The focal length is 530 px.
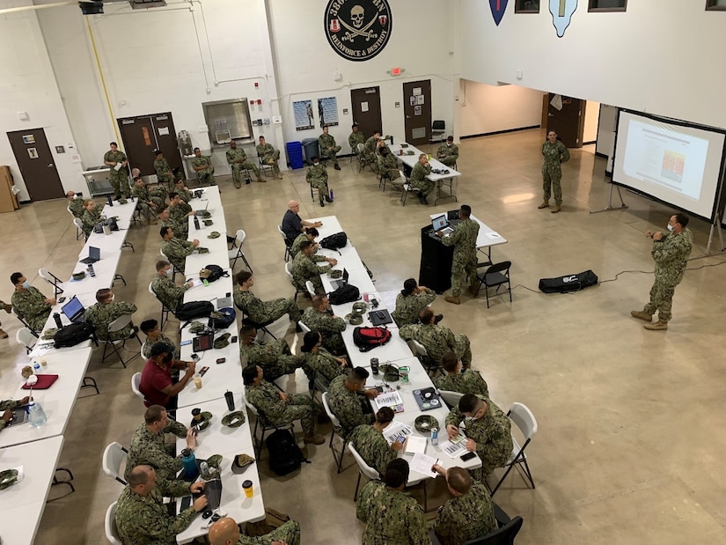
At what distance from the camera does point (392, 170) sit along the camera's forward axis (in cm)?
1481

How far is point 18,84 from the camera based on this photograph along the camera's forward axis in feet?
46.5

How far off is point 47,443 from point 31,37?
12.7 metres

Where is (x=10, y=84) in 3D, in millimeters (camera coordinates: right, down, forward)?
(-9368, -4999, 14133)

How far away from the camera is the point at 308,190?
1455 centimetres

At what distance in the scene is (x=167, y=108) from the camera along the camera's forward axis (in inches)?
610

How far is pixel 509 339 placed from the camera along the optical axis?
7.77 meters

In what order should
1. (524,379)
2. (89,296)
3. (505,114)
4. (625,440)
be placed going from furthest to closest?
(505,114), (89,296), (524,379), (625,440)

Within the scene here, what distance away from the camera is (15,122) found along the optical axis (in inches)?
573

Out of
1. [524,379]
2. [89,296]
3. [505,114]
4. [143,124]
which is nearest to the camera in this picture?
[524,379]

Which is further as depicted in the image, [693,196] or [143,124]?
[143,124]

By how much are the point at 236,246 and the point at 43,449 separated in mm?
6085

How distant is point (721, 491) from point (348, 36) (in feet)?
48.5

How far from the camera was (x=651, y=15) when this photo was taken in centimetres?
910

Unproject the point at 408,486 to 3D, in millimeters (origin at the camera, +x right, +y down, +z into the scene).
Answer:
(404, 1887, 4699)

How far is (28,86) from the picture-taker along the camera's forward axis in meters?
14.3

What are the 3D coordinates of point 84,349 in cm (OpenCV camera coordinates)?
(-359, 100, 686)

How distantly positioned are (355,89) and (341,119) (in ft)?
3.27

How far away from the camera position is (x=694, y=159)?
29.6 ft

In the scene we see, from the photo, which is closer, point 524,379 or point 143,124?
point 524,379

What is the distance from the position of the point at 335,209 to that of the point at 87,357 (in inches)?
289

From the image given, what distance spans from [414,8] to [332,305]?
1242cm

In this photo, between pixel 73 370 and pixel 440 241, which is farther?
pixel 440 241
